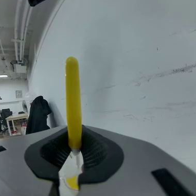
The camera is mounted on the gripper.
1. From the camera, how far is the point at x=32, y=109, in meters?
0.642 m
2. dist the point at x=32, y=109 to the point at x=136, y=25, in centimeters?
103.3 cm
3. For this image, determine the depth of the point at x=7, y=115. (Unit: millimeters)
1859 mm
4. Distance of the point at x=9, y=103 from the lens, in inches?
125.7 in
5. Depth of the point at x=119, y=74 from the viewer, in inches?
12.9 in
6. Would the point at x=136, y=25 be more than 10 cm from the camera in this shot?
Yes
